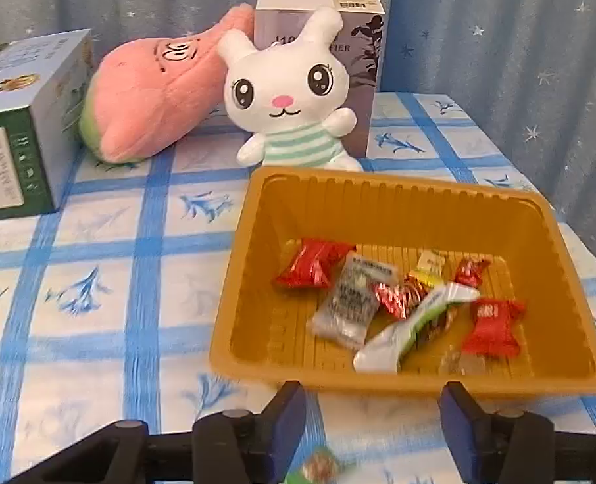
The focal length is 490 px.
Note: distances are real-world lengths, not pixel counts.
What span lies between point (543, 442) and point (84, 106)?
57.0 centimetres

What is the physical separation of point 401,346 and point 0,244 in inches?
16.35

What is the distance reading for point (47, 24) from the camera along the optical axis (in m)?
0.693

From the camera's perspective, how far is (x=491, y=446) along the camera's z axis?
89 mm

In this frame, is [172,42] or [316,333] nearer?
[316,333]

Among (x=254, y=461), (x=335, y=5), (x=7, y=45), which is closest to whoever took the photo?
(x=254, y=461)

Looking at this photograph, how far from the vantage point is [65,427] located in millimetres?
316

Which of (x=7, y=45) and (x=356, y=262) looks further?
(x=7, y=45)

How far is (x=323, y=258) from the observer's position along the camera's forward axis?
40.0 cm

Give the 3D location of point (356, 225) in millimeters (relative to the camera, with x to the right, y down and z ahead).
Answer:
(53, -15, 448)

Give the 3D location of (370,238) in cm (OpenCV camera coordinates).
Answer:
(6.6, -0.4, 45.3)

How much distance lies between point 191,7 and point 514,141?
22.89 inches

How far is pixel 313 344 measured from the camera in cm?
37.7

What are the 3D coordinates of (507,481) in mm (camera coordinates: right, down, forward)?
(33, 39, 67)

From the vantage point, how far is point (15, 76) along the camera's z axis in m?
0.478

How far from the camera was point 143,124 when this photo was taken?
48.5 cm

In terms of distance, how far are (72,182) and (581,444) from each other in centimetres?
56.9

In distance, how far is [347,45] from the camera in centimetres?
49.0

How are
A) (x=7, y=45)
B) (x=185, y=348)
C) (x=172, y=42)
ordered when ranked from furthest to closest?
(x=7, y=45) → (x=172, y=42) → (x=185, y=348)

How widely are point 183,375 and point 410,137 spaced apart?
0.432 meters

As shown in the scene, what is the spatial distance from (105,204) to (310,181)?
0.234 meters

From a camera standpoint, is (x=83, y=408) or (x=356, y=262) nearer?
(x=83, y=408)

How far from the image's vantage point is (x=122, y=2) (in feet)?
2.224
